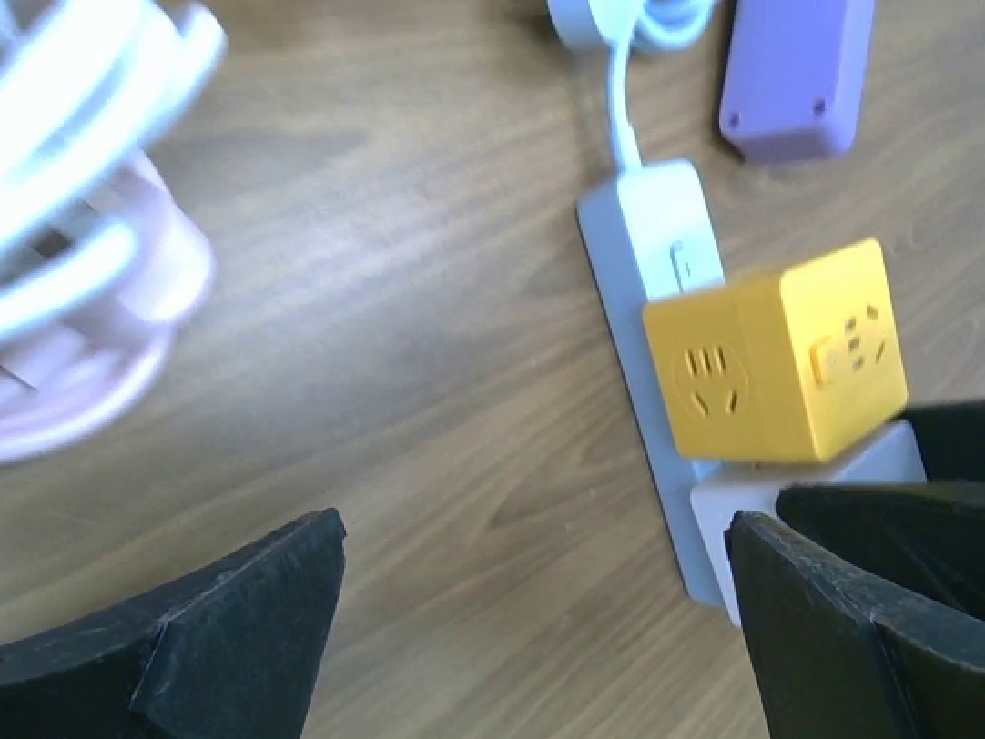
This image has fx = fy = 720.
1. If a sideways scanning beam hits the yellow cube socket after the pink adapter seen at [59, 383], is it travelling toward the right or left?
right
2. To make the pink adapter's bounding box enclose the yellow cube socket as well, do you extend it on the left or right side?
right
